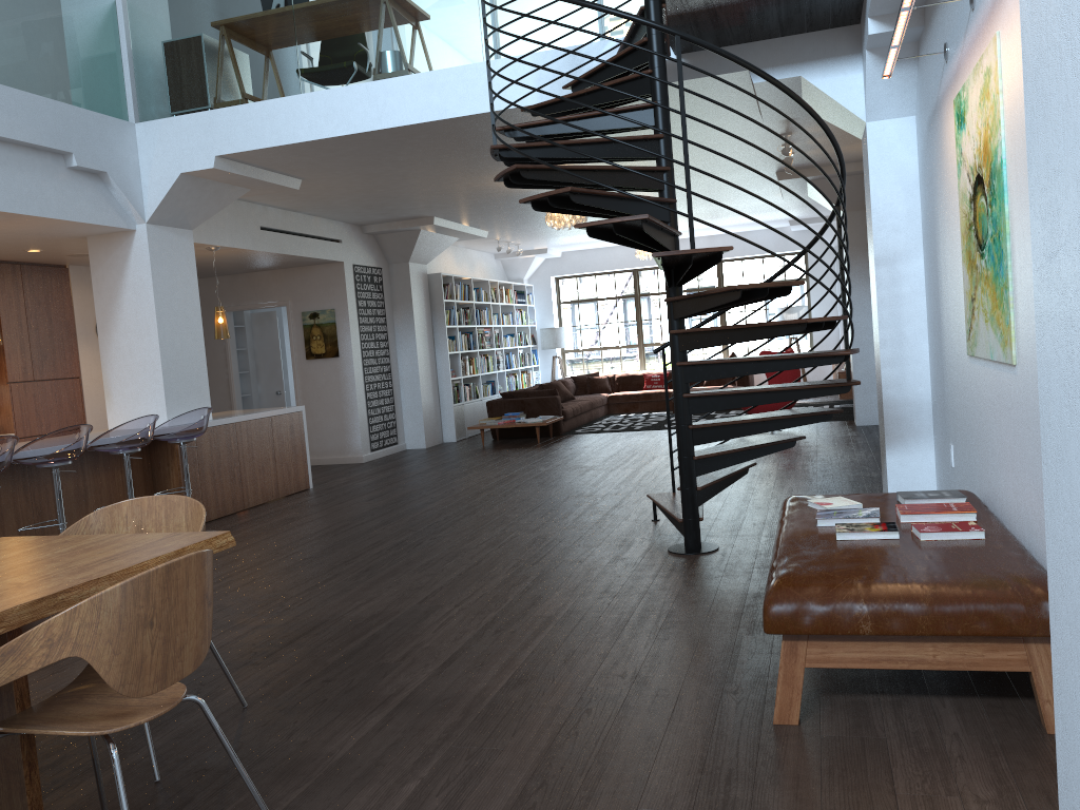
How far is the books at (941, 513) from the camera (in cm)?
378.8
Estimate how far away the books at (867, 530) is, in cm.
357.7
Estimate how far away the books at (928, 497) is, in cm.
408.8
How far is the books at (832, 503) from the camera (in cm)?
416.6
